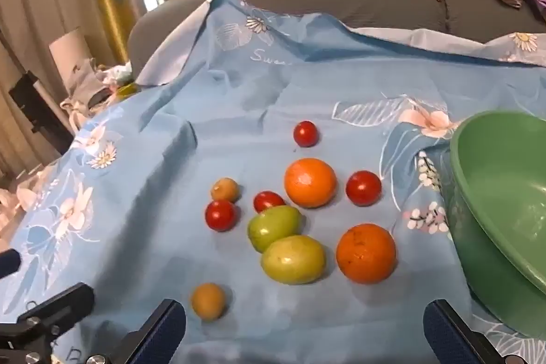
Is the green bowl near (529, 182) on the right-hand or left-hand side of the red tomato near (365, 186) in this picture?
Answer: right
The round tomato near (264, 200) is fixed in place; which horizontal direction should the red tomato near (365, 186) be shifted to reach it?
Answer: left
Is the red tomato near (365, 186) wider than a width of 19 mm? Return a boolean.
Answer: true
